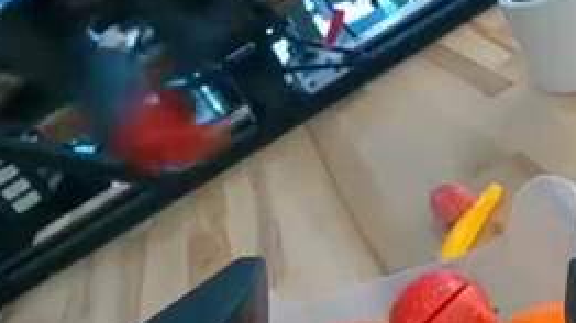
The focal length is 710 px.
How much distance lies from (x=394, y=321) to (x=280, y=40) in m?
0.53

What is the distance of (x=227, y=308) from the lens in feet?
0.28

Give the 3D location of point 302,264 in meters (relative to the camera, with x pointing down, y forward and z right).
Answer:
(0.072, 0.502, 0.011)

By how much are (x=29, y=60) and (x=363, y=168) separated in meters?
0.33

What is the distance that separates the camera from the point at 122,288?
657 mm

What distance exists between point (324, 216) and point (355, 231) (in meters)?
0.05

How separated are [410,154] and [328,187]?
74 mm

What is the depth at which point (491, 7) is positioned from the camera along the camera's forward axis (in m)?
0.75

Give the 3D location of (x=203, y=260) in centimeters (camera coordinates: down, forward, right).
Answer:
(8.2, 60.6, -6.8)

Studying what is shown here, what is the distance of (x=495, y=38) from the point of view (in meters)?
0.67

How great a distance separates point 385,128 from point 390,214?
6.05 inches

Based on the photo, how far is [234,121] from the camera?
76.0 centimetres

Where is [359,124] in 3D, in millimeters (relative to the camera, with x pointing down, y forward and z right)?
(-35, 669, 68)

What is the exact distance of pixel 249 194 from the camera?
2.213 ft

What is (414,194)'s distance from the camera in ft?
1.64

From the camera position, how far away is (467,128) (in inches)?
21.29

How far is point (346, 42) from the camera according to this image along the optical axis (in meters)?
0.78
